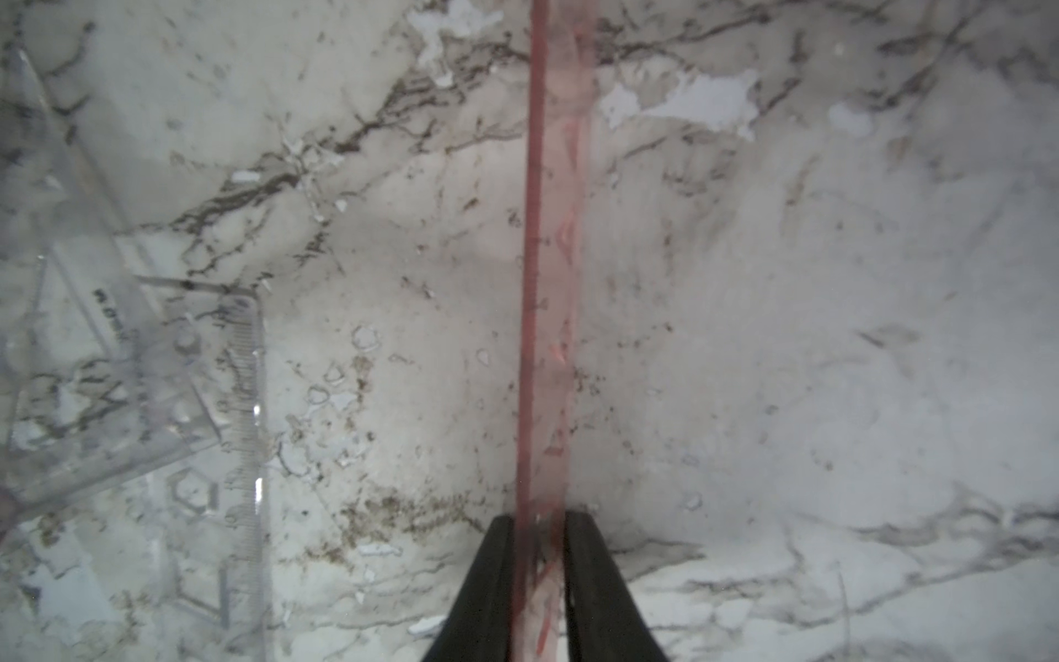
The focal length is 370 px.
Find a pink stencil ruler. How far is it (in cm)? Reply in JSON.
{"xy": [568, 161], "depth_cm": 8.0}
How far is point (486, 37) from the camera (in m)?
0.075
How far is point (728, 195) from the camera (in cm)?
8.1
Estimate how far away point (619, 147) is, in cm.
7.9
